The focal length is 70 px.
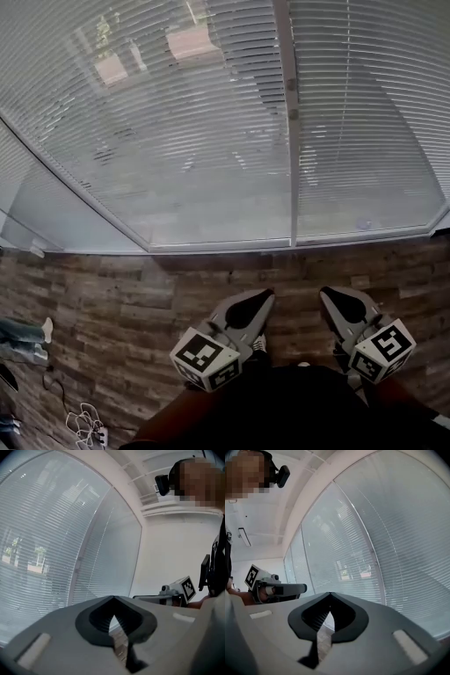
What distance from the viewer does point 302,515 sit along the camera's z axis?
1187mm

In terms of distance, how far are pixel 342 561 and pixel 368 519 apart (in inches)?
18.30

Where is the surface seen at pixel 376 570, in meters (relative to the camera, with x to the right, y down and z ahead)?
(0.315, 0.063, 0.502)

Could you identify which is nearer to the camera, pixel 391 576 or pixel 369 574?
pixel 391 576

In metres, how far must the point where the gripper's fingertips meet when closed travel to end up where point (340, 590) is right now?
0.705

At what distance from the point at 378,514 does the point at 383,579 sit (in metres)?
0.516

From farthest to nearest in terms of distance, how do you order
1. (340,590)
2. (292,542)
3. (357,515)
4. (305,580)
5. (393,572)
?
1. (292,542)
2. (305,580)
3. (340,590)
4. (357,515)
5. (393,572)

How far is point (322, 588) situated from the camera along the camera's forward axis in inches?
37.42

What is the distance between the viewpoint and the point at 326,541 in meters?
0.815

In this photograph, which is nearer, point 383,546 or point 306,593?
point 383,546

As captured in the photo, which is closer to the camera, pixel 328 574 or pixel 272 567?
pixel 328 574

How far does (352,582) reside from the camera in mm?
652

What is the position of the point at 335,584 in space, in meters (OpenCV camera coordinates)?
(-0.022, 0.272, 0.793)

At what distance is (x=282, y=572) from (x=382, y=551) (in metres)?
4.042

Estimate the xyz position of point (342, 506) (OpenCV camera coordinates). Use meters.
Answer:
(0.072, -0.627, 0.613)

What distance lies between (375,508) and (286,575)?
12.576 ft

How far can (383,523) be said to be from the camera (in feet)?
1.381

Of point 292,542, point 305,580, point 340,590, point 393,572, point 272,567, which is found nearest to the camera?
point 393,572

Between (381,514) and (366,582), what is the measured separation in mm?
580

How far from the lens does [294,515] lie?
150.9cm

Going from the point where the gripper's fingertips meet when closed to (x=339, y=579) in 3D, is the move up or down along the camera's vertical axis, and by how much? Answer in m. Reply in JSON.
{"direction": "down", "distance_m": 0.148}

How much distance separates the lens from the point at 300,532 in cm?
126.5

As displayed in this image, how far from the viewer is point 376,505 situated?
421mm

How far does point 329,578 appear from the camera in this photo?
84.9 centimetres

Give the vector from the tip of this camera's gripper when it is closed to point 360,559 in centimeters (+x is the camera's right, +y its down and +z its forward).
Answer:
(22.9, -7.5, 48.2)

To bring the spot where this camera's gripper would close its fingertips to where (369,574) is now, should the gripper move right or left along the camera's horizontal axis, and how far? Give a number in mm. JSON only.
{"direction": "right", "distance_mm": 295}

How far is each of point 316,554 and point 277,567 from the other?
3.353 m
